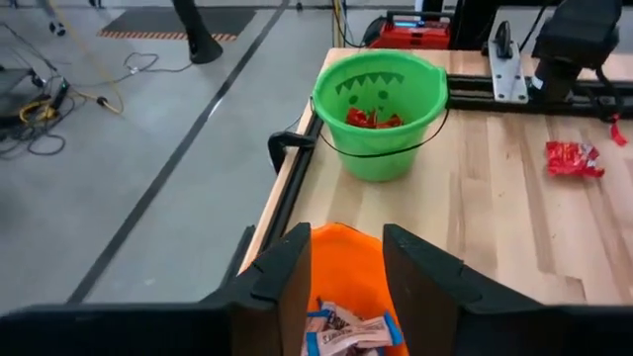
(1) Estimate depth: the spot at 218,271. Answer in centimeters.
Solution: 134.3
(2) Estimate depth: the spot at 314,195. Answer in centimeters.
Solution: 48.3
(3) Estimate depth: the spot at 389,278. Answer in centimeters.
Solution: 9.9
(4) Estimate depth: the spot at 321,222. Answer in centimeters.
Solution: 45.2
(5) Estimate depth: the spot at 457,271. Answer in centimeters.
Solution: 7.1
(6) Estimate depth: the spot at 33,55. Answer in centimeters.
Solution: 265.8
